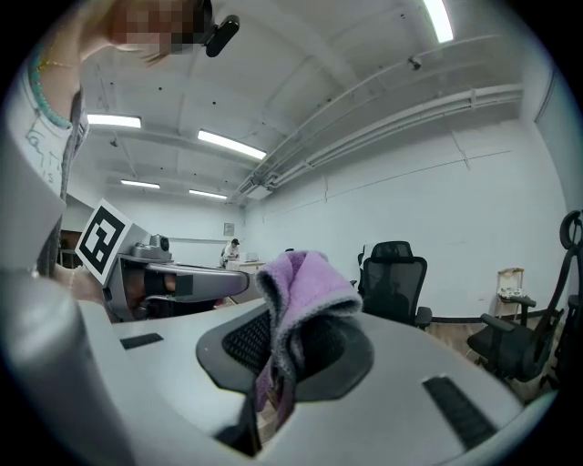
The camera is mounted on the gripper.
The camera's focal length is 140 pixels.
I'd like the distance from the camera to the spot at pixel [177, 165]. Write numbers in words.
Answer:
Three hundred centimetres
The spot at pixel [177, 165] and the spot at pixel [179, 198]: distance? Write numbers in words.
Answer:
One hundred fifty-seven centimetres
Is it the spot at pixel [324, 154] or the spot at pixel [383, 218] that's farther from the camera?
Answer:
The spot at pixel [324, 154]
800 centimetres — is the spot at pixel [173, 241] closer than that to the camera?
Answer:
Yes
